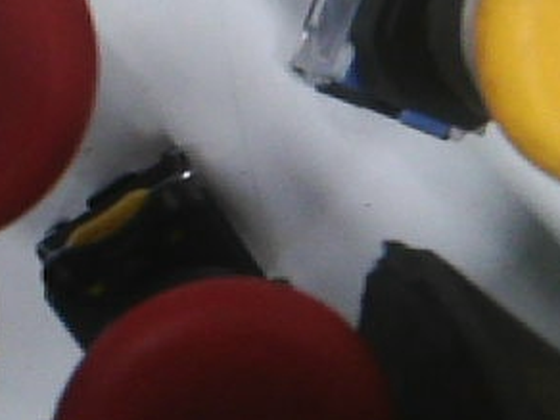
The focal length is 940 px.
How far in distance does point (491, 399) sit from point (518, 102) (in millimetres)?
33

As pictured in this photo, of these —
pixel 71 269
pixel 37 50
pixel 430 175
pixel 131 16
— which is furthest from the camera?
pixel 430 175

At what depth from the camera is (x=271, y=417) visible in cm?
10.0

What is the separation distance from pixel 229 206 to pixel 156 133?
0.066 ft

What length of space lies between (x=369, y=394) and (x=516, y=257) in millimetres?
103

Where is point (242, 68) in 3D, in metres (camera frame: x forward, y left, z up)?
(0.174, 0.007, 0.026)

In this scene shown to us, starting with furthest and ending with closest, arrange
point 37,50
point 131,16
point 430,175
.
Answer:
point 430,175 → point 131,16 → point 37,50

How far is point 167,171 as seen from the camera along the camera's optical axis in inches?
6.77

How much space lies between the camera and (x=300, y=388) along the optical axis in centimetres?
10.1

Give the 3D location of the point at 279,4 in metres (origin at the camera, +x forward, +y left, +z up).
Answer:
(0.174, 0.000, 0.038)

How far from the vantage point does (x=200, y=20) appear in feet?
0.558

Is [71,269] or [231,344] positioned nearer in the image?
[231,344]

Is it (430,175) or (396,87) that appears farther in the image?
(430,175)

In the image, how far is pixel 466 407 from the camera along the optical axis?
98mm

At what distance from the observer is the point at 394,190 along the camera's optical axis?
0.618 feet

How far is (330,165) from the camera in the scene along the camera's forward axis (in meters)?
0.184

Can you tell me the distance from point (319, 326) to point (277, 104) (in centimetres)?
8.3

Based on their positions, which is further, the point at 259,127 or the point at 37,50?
the point at 259,127

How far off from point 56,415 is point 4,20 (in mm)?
42

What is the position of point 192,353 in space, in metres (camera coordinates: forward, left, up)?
(0.098, 0.009, -0.015)

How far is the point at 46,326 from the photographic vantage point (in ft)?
0.573

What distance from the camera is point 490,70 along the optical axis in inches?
4.20

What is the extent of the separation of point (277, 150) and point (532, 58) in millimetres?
80
